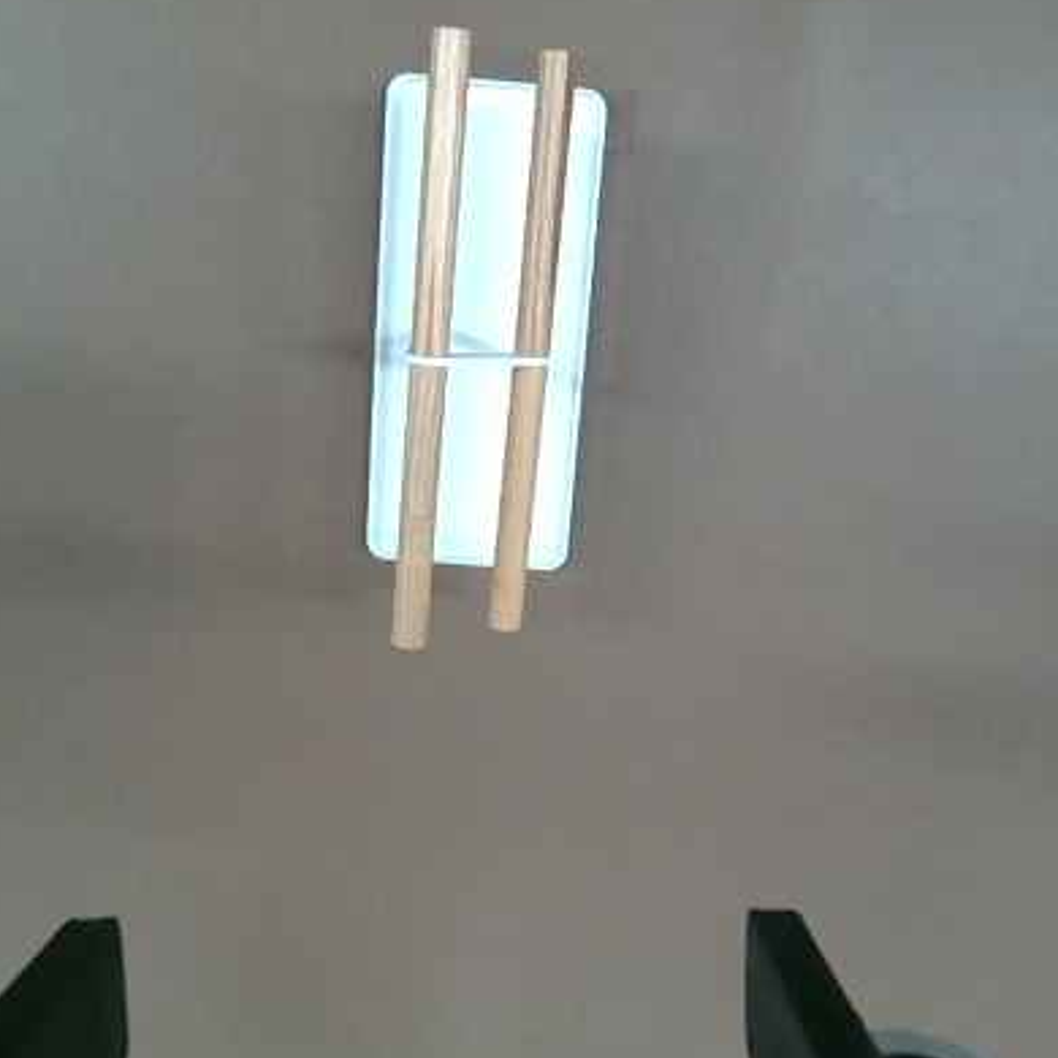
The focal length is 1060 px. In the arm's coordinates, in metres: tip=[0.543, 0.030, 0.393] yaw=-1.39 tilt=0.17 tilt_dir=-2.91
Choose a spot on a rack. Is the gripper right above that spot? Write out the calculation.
Rack: at (481, 454)
Going straight down, the gripper lands at: (478, 474)
Gap right in the picture: about 0.002 m
Gap up in the picture: about 0.010 m
Picture right, in the arm's axes = (cos(yaw), sin(yaw)) = (cos(-1.39), sin(-1.39)) = (0.180, -0.984)
Picture up, in the arm's axes = (-sin(yaw), cos(yaw)) = (0.984, 0.180)
Move = gap right * picture right + gap up * picture up = 0.002 * (0.180, -0.984) + 0.010 * (0.984, 0.180) = (0.010, 0.000) m
Target = tip + move = (0.543, 0.030) + (0.010, 0.000) = (0.553, 0.030) m
Length of the move = sqrt(0.010^2 + 0.000^2) = 0.010 m
Lined up (within 0.02 m)? 0.010 < 0.02, so yes
